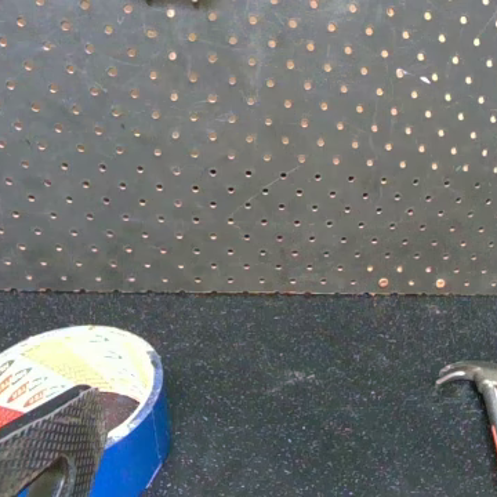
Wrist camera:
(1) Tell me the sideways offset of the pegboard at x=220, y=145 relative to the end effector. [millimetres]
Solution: left 71 mm
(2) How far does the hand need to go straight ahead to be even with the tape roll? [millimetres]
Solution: 123 mm
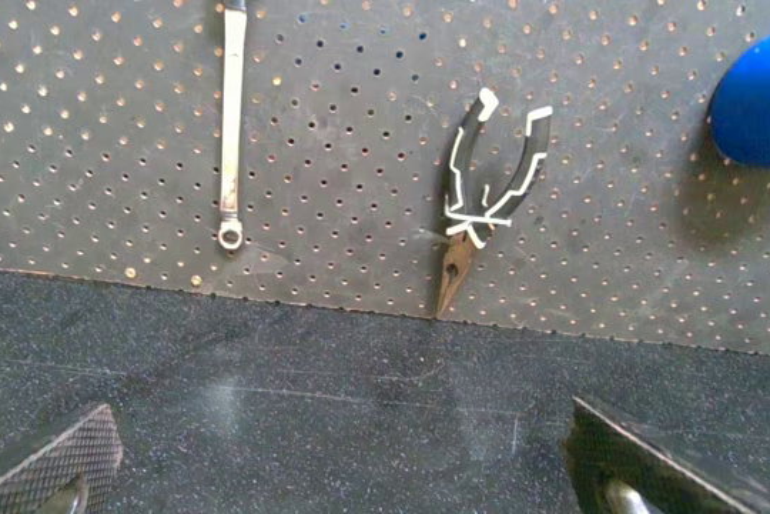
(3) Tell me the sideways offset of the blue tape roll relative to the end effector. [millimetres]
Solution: right 247 mm
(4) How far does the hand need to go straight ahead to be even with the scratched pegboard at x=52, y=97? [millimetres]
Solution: 247 mm
